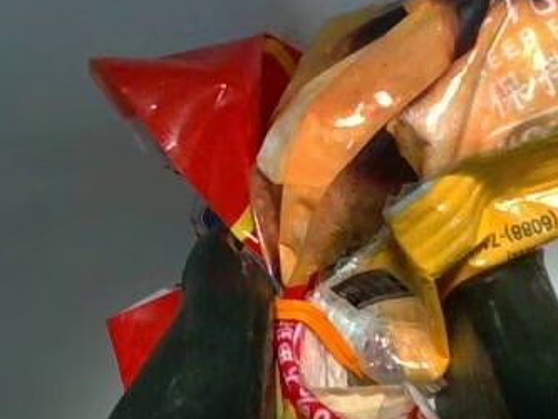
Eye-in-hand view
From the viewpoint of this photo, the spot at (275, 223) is 0.078 meters away.
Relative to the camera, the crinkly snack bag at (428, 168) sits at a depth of 0.070 meters.
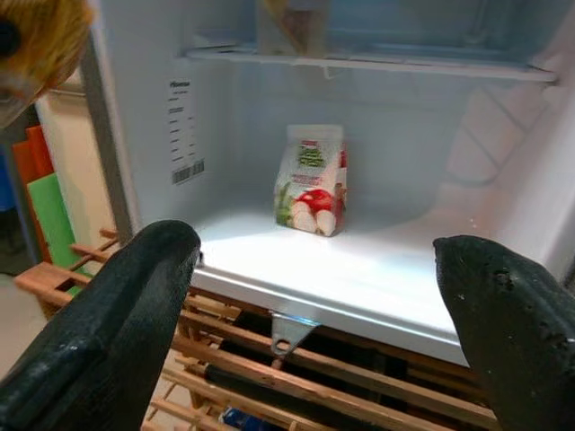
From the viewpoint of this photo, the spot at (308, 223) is 0.404 meters away.
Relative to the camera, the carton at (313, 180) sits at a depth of 0.395 meters.
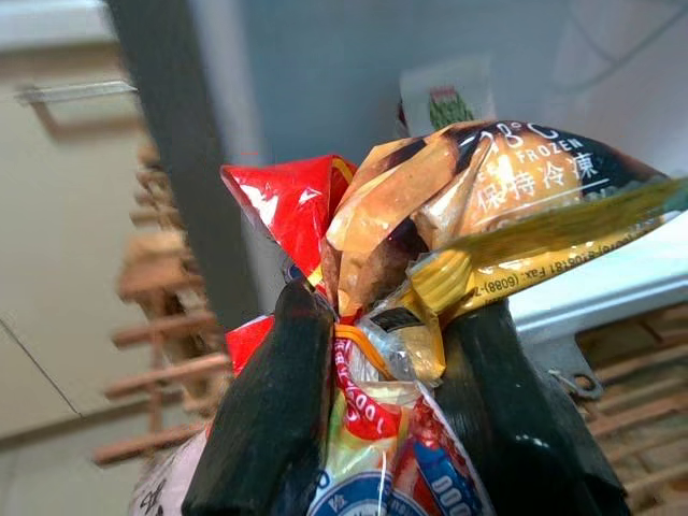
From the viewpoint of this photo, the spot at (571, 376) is 0.285 meters away.
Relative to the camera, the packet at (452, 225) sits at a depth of 0.070 meters.
